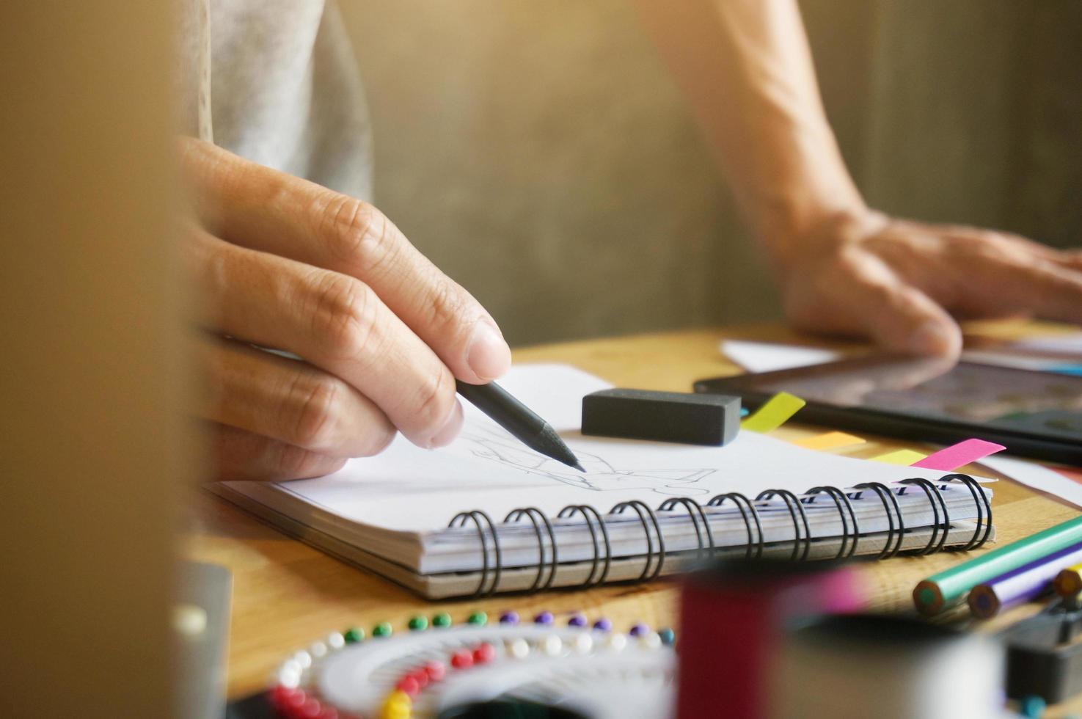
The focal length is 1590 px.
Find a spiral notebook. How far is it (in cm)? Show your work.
Pixel: (605, 505)
Opposite edges: (221, 495), (989, 500)
Size in pixels = sqrt((989 - 221)^2 + (500 - 495)^2) = 768 px
Real size: about 18.4 cm
Distance = focal length * real size / size in pixels = 1590 * 18.4 / 768 = 38.1 cm
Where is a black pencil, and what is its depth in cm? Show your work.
Pixel: (518, 420)
Opposite edges: (455, 380), (585, 470)
Size in pixels = sqrt((585 - 455)^2 + (470 - 380)^2) = 158 px
Real size: about 4.2 cm
Distance = focal length * real size / size in pixels = 1590 * 4.2 / 158 = 42.3 cm
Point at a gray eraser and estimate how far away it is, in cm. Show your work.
Pixel: (661, 416)
Opposite edges: (582, 413), (739, 419)
Size in pixels = sqrt((739 - 582)^2 + (419 - 413)^2) = 157 px
Real size: about 4.5 cm
Distance = focal length * real size / size in pixels = 1590 * 4.5 / 157 = 45.6 cm
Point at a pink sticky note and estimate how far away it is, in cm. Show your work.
Pixel: (959, 455)
Opposite edges: (910, 466), (1001, 444)
Size in pixels = sqrt((1001 - 910)^2 + (466 - 444)^2) = 94 px
Real size: about 2.7 cm
Distance = focal length * real size / size in pixels = 1590 * 2.7 / 94 = 45.7 cm
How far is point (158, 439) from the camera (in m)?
0.23
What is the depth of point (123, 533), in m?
0.23
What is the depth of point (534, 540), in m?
0.35
